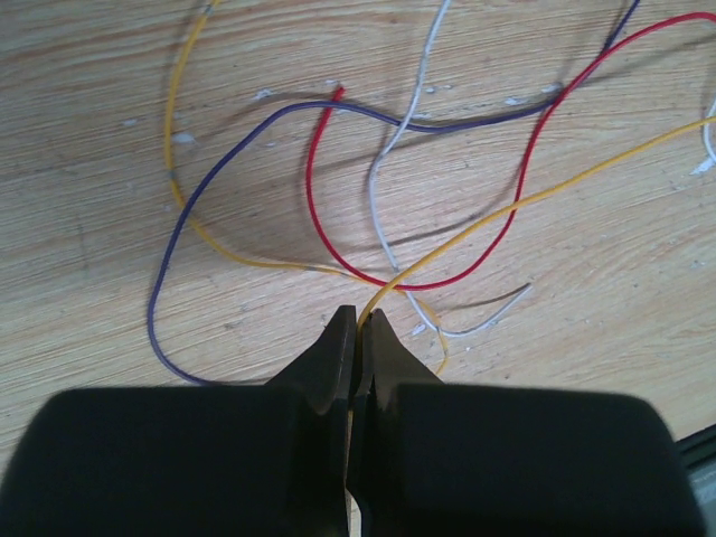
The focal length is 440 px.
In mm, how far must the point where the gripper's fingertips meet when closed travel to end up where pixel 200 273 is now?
51

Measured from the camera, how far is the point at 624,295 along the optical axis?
0.771 ft

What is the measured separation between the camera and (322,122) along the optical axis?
13.9 centimetres

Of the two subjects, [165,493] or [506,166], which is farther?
[506,166]

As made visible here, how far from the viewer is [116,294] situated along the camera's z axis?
5.74 inches

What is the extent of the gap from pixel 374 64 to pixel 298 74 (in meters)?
0.024

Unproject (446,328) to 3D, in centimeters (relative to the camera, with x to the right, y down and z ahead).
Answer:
(4.1, 2.7, 20.4)

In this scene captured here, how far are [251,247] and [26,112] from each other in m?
0.072

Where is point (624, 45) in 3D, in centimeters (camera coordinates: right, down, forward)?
(9.9, -8.4, 16.1)

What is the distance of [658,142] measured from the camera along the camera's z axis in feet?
0.622

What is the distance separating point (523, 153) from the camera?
0.558 feet

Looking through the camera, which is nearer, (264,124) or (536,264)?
(264,124)

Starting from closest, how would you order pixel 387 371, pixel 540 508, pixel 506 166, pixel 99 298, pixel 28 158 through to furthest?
pixel 540 508, pixel 387 371, pixel 28 158, pixel 99 298, pixel 506 166

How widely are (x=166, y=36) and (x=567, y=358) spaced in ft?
0.793

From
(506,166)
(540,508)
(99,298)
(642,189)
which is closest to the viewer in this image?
(540,508)

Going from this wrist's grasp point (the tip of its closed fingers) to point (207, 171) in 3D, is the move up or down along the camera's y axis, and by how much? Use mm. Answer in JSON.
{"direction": "up", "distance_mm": 48}

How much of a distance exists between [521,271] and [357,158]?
3.91 inches

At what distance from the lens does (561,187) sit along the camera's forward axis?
0.183 m

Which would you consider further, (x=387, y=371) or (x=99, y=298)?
(x=99, y=298)

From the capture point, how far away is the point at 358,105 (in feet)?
0.462

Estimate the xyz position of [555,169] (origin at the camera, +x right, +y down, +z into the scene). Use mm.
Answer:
(81, -41, 179)

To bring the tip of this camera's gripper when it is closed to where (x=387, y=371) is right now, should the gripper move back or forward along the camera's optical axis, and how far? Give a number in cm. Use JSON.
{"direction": "back", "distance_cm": 6.1}

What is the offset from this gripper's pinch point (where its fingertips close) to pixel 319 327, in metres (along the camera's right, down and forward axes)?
(-0.010, 0.006, 0.030)

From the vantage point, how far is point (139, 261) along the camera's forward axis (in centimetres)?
14.3

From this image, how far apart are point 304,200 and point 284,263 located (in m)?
0.025

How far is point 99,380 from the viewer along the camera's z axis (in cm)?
15.9
